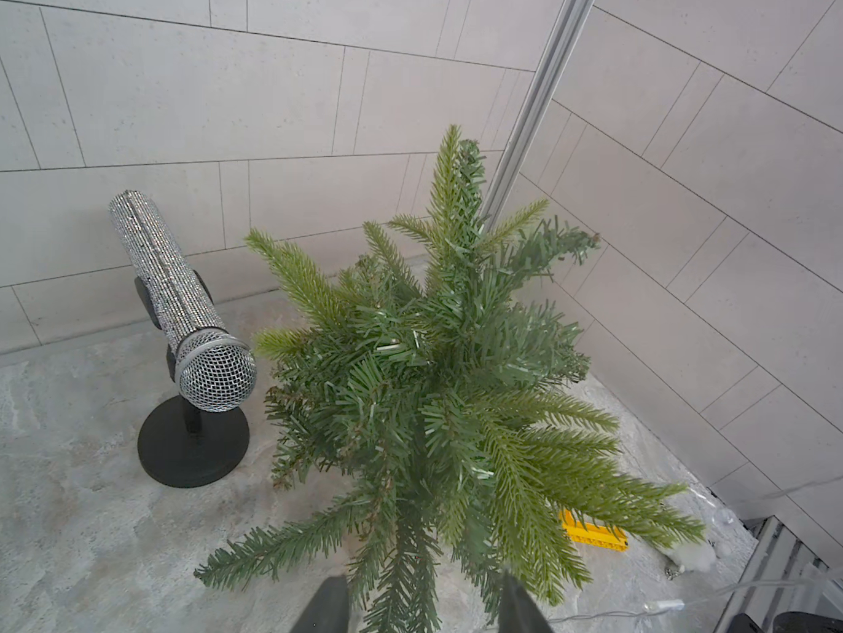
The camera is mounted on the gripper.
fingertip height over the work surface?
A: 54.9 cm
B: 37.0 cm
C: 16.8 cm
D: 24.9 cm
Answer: B
